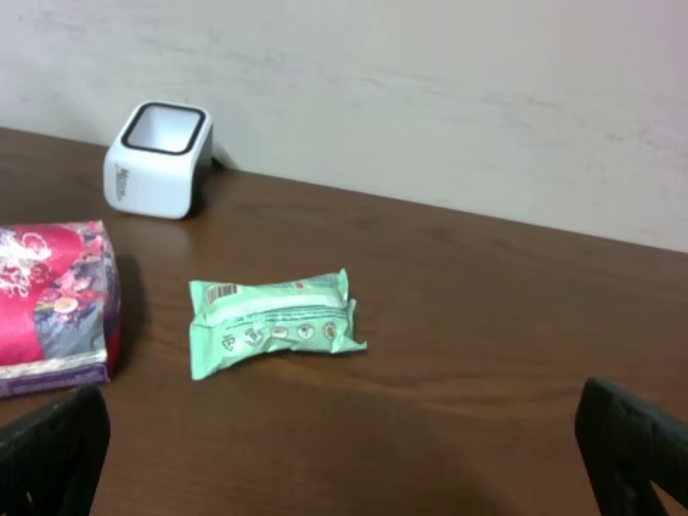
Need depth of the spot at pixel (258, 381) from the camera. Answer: Close to 31.2 centimeters.
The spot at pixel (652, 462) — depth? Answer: I'd say 7.4 centimeters.
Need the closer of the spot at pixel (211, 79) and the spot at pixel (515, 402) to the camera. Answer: That would be the spot at pixel (515, 402).
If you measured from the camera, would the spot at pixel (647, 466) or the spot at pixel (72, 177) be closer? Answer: The closer one is the spot at pixel (647, 466).
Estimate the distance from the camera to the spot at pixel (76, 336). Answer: I'd estimate 26.3 centimeters.
